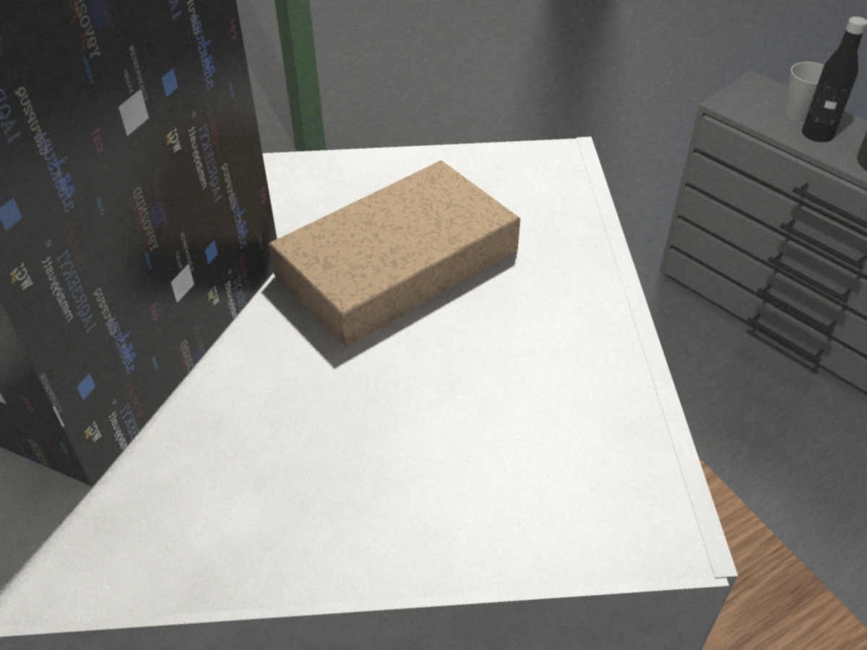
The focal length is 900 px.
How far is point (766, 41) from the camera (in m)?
2.861
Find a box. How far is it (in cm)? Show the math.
Position in the image: (394, 250)
Endpoints: (298, 300), (487, 193)
Size in pixels = sqrt((487 - 298)**2 + (300 - 193)**2) = 217 px
True size ~ 11.4 cm
Depth = focal length * true size / size in pixels = 900 * 11.4 / 217 = 47.3 cm
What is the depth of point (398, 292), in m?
0.430
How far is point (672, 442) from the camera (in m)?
0.390
